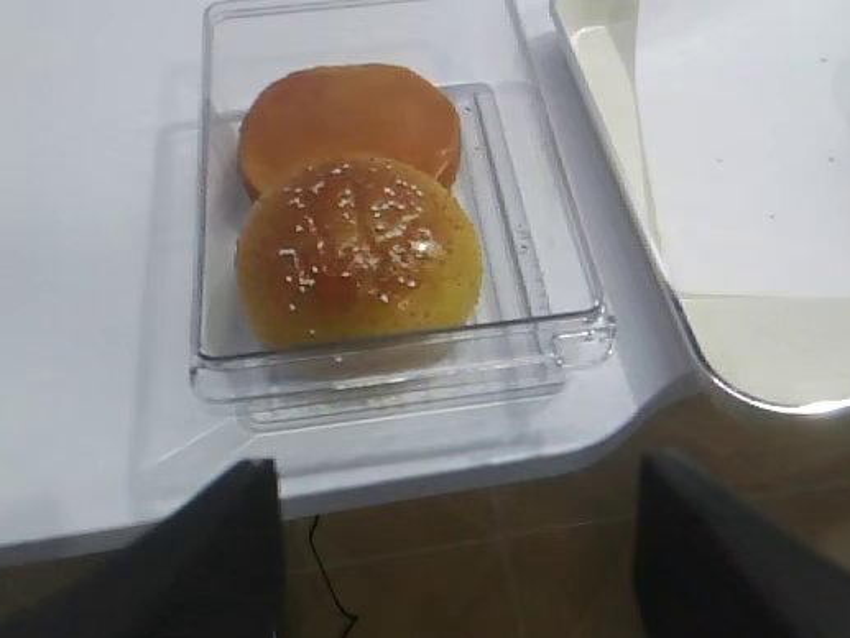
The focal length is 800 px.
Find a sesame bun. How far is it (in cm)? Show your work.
Pixel: (355, 249)
Endpoints: (237, 264), (475, 233)
Span in pixels = √((475 − 237)² + (264 − 233)²) = 240 px
Physical span ≈ 8.6 cm
Depth = focal length × physical span ÷ span in pixels = 800 × 8.6 ÷ 240 = 28.7 cm
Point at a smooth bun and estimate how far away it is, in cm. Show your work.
Pixel: (349, 124)
Endpoints: (240, 134), (459, 121)
Span in pixels = √((459 − 240)² + (134 − 121)²) = 219 px
Physical span ≈ 9.4 cm
Depth = focal length × physical span ÷ span in pixels = 800 × 9.4 ÷ 219 = 34.3 cm
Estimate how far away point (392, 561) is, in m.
1.172
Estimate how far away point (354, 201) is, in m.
0.285
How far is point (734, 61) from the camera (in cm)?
39.8
